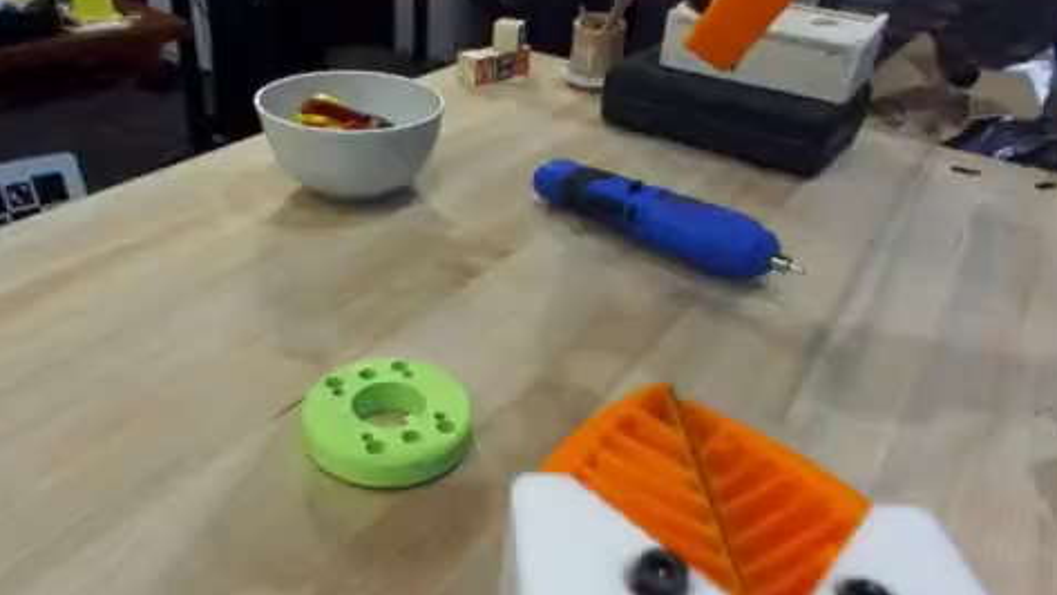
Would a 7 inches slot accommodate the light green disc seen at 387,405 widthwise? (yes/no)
yes
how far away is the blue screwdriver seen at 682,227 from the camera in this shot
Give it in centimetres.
I'd estimate 59 centimetres.
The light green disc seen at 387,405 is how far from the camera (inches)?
Maybe 18 inches.
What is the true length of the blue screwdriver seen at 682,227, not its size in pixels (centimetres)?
About 22 centimetres.
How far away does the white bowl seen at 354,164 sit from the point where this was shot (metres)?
Roughly 0.62 metres from the viewpoint.
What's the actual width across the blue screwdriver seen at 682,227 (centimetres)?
About 4 centimetres across.
